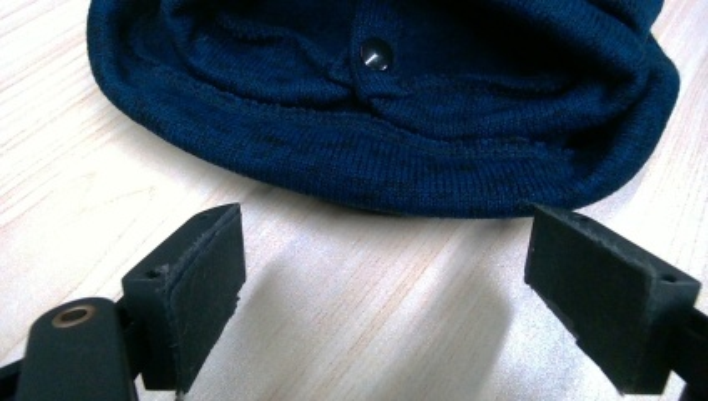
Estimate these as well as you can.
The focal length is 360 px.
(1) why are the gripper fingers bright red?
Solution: they aren't red, the gripper fingers are black.
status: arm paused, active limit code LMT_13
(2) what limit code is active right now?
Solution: the active limit code is LMT_13.
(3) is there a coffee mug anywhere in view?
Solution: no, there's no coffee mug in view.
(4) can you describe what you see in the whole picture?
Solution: a dark blue knitted piece of fabric with a shiny dark button is bunched up on a light wood-grain surface. two black gripper fingers reach in from the lower left and lower right, with an open gap between them.
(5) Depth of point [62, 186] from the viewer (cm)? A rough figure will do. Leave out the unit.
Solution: 13
